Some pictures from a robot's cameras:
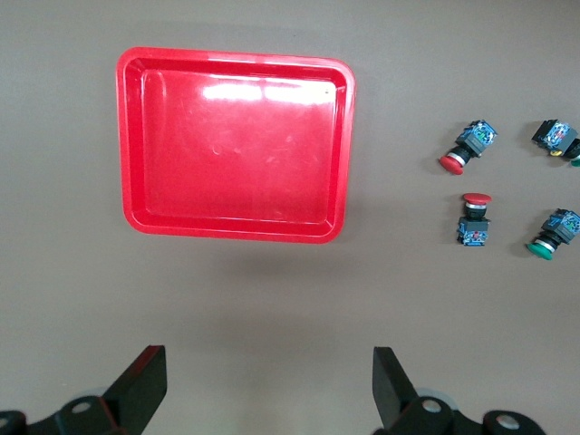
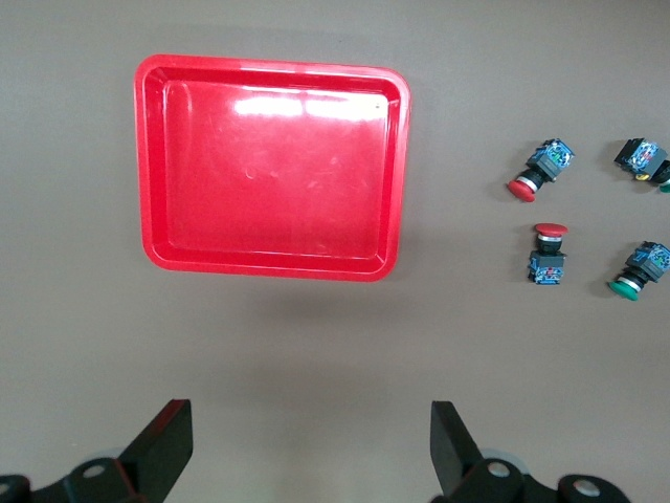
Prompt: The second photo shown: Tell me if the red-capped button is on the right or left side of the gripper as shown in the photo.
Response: right

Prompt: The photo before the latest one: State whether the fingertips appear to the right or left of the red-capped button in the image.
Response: left

